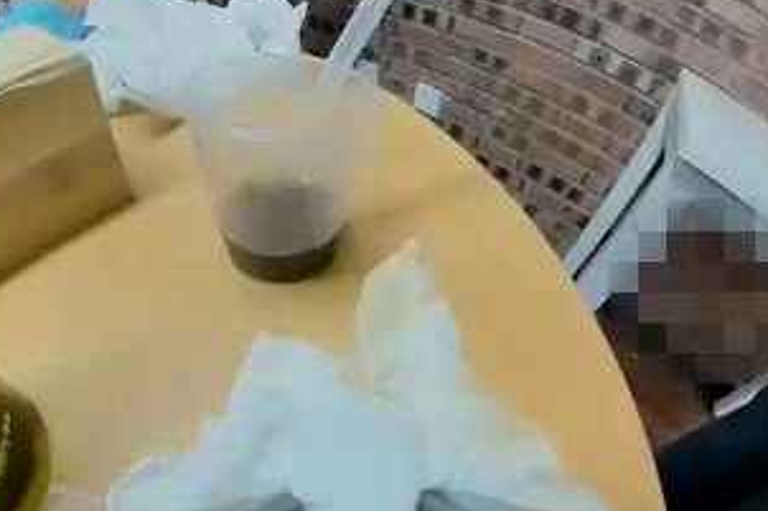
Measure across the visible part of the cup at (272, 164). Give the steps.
True span ≈ 5.9 cm
Opposite edges: (195, 143), (347, 185)
Span in the image = √((347 - 195)² + (185 - 143)²) = 158 px
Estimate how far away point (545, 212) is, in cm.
111.4
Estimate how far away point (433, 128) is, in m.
0.277
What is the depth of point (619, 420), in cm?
14.7
